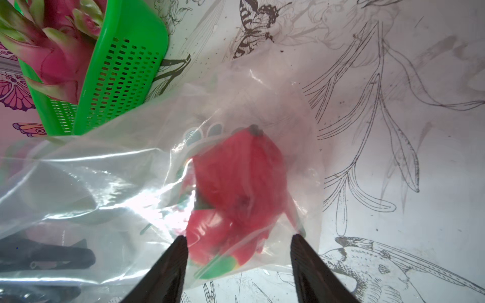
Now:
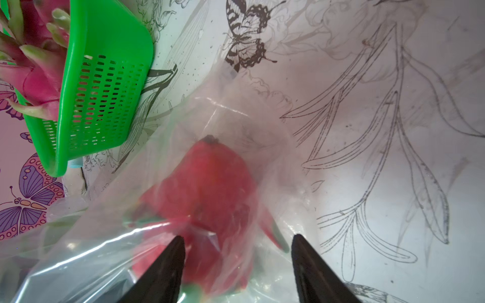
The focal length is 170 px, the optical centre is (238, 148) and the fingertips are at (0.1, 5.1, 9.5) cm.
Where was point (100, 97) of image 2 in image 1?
[119, 78]
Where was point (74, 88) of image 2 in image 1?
[99, 66]
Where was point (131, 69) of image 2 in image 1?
[148, 56]
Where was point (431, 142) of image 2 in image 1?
[405, 112]
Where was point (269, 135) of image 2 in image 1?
[276, 113]
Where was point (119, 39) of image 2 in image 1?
[141, 27]
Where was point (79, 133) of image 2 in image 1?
[94, 111]
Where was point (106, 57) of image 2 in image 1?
[130, 42]
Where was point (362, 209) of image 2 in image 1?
[353, 170]
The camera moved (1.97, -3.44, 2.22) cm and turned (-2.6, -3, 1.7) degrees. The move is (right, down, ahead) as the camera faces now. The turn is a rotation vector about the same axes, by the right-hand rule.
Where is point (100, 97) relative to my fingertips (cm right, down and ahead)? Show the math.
Same point in image 1: (119, 78)
Lens distortion: small
With the camera's turn undone = (119, 78) rotated by (2.6, 3, -1.7) degrees = (128, 75)
Disparity in x = 128 - 100 = 28 px
Pixels from centre = 128 - 238 = -110 px
Depth = (focal length * move right - pixels from centre * move ahead) / disparity = (170 * 1.97 - (-110) * 2.22) / 28 = (334.9 - (-244.2)) / 28 = 579.1 / 28 = 20.7 cm
Right of the camera ≈ -16.7 cm
Down from the camera ≈ -5.9 cm
Offset = (right, down, depth) - fingertips = (-16.7, -5.9, 20.7) - (0.1, 5.1, 9.5) = (-16.8, -11.0, 11.2) cm
Between the fingers? no
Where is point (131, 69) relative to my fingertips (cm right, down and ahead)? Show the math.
Same point in image 1: (148, 56)
Lens distortion: small
With the camera's turn undone = (148, 56) rotated by (2.6, 3, -1.7) degrees = (154, 51)
Disparity in x = 154 - 131 = 23 px
Pixels from centre = 154 - 238 = -84 px
Depth = (focal length * move right - pixels from centre * move ahead) / disparity = (170 * 1.97 - (-84) * 2.22) / 23 = (334.9 - (-186.48)) / 23 = 521.38 / 23 = 22.7 cm
Right of the camera ≈ -14.2 cm
Down from the camera ≈ -9.9 cm
Offset = (right, down, depth) - fingertips = (-14.2, -9.9, 22.7) - (0.1, 5.1, 9.5) = (-14.3, -15.0, 13.2) cm
Between the fingers? no
